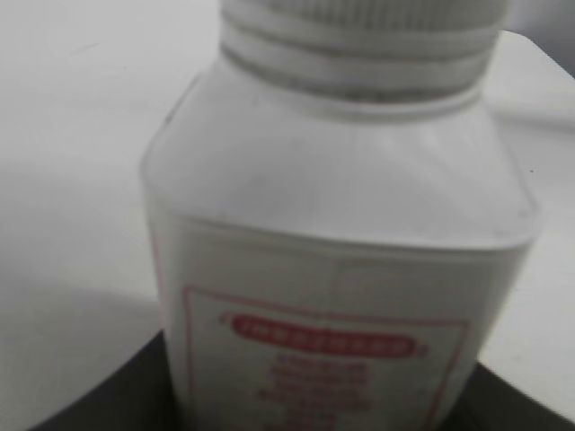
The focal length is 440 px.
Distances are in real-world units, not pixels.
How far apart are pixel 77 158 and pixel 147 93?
78 mm

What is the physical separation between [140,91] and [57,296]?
158 mm

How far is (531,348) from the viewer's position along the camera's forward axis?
0.167 m

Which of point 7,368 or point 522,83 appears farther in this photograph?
point 522,83

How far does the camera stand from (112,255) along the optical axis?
0.180 meters

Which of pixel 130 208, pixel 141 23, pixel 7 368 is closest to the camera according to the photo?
pixel 7 368

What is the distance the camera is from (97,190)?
0.675 feet

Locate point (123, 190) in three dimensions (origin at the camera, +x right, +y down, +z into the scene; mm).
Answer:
(-79, -6, 209)

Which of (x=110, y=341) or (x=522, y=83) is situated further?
(x=522, y=83)

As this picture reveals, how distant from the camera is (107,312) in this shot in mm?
161

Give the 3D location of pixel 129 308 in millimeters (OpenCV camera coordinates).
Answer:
(-59, 39, 164)

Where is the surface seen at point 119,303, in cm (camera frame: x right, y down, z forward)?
(-6.3, 3.7, 16.5)

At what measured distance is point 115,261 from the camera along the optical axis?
0.178m

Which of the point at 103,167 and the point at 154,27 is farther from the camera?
the point at 154,27

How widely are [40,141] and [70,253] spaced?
8.0cm

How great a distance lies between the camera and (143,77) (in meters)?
0.294

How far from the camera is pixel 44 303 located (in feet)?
0.521

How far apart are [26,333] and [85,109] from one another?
14.4 cm

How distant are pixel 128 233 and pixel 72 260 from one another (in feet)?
0.080

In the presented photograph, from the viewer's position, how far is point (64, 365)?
14.4 centimetres

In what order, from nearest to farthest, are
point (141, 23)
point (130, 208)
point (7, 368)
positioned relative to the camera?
point (7, 368) < point (130, 208) < point (141, 23)

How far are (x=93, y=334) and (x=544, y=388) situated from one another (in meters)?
0.158

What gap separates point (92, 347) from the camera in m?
0.150
